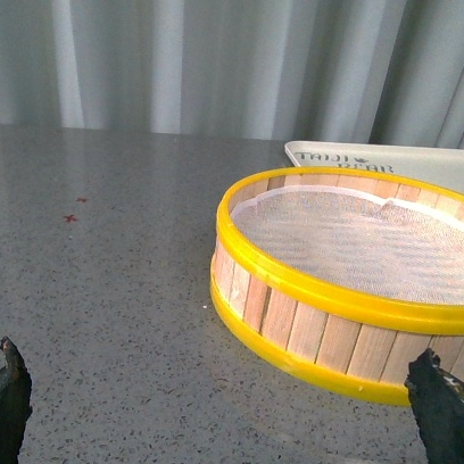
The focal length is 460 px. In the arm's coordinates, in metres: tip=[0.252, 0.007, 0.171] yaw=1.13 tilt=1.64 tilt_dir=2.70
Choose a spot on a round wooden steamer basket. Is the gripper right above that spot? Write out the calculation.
Round wooden steamer basket: at (357, 330)
Going straight down, the gripper lands: below the picture
Gap right in the picture ≈ 0.090 m
Gap up in the picture ≈ 0.120 m
Picture right, in the arm's axes = (cos(yaw), sin(yaw)) = (cos(1.13), sin(1.13)) = (0.427, 0.904)
Picture up, in the arm's axes = (-sin(yaw), cos(yaw)) = (-0.904, 0.427)
Move = gap right · picture right + gap up · picture up = 0.090 · (0.427, 0.904) + 0.120 · (-0.904, 0.427) = (-0.070, 0.133) m
Target = tip + move = (0.252, 0.007) + (-0.070, 0.133) = (0.182, 0.140) m
Distance to move = √((-0.070)² + 0.133²) = 0.150 m
Lined up (within 0.02 m)? 0.150 ≥ 0.02, so no
